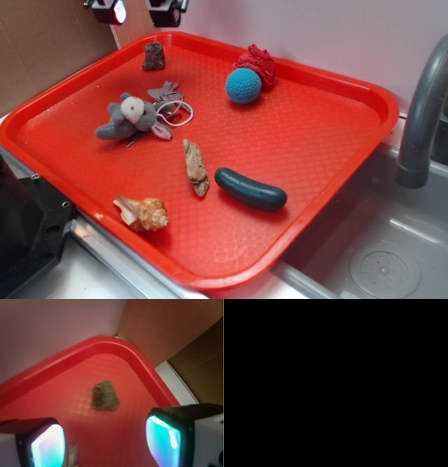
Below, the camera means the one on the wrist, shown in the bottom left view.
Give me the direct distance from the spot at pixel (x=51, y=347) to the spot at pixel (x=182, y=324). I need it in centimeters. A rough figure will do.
13 centimeters
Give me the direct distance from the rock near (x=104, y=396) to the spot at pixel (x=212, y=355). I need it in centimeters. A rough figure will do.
13 centimeters
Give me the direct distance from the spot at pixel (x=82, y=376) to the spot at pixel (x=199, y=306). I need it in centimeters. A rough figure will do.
13 centimeters
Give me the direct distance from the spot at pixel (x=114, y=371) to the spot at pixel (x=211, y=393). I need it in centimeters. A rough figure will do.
13 centimeters
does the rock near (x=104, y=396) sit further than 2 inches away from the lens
yes
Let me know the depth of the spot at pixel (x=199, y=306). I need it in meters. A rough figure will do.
0.07 meters
